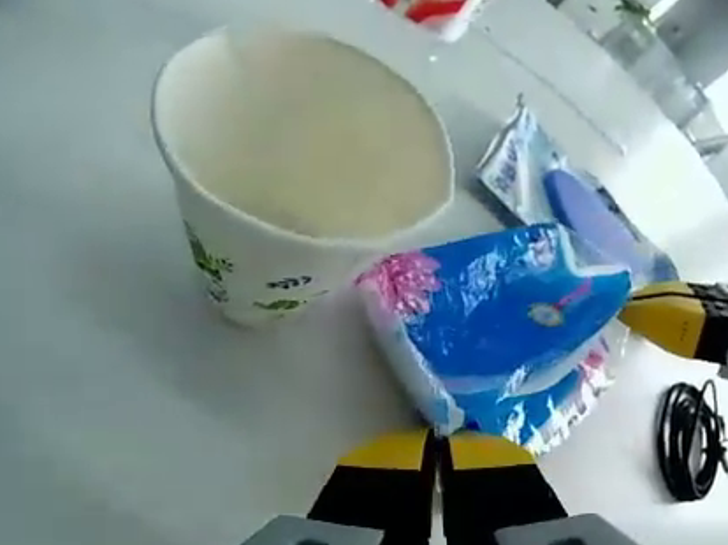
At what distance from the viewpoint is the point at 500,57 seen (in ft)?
1.07

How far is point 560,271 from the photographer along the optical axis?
0.532 ft

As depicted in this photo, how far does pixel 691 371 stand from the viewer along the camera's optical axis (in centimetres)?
23.4

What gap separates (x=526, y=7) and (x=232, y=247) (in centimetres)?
73.3

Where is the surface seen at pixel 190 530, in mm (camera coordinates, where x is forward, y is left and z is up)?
(93, 62, -84)

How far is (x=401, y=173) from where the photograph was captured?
0.10 meters

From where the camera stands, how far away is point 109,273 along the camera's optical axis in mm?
119

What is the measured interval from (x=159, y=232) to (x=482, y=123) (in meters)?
0.22

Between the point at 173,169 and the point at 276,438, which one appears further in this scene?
the point at 276,438

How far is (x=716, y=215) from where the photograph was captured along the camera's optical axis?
535 mm

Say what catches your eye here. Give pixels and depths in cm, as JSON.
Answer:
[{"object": "blue tissue pack", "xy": [505, 336], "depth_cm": 13.7}, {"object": "paper cup", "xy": [299, 181], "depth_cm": 12.4}]

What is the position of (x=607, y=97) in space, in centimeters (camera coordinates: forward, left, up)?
(45.1, -37.3, 28.3)

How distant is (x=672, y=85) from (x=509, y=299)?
2.09m

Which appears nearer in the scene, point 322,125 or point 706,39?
point 322,125

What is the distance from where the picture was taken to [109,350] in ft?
0.36

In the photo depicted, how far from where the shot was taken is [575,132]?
317 mm

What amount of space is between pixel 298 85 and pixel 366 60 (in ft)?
0.07

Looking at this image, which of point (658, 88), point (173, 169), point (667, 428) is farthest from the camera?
point (658, 88)
